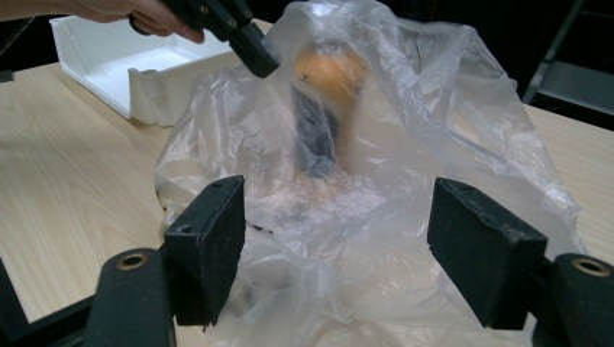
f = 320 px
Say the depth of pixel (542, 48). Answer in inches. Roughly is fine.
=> 53 in or so.
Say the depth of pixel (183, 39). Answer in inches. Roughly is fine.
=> 23 in or so.
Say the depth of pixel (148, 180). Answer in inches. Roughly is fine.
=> 13 in or so.
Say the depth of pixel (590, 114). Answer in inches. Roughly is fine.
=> 54 in or so.
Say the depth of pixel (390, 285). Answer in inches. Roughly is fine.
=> 9 in or so.
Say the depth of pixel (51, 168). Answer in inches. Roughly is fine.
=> 13 in or so.
